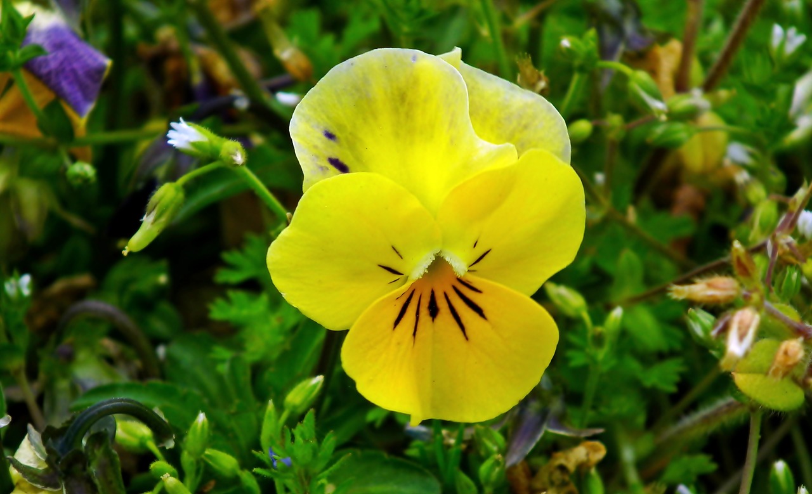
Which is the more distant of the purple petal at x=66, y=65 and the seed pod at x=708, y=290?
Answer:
The purple petal.
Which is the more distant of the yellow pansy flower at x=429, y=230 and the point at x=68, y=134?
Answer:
The point at x=68, y=134.
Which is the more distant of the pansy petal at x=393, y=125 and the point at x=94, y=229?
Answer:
The point at x=94, y=229.
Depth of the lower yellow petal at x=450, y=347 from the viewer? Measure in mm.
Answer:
160 millimetres.
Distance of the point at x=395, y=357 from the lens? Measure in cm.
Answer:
15.9 centimetres.
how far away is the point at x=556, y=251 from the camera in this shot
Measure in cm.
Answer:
15.6 centimetres.
